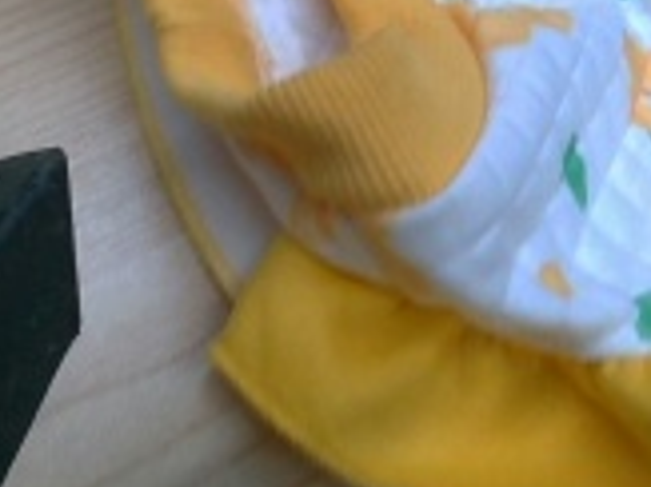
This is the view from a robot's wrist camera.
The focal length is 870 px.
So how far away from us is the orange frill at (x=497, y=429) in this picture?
Roughly 14.3 centimetres.
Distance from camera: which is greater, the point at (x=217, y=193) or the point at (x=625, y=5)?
The point at (x=625, y=5).
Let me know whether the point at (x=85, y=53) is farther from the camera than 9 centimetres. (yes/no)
Yes.
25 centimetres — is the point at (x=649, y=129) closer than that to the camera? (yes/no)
Yes.
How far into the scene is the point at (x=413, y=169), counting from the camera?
Roughly 12.2 centimetres.
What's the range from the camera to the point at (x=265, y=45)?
Roughly 15.9 centimetres.
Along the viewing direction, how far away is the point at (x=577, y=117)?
Roughly 15.0 centimetres.
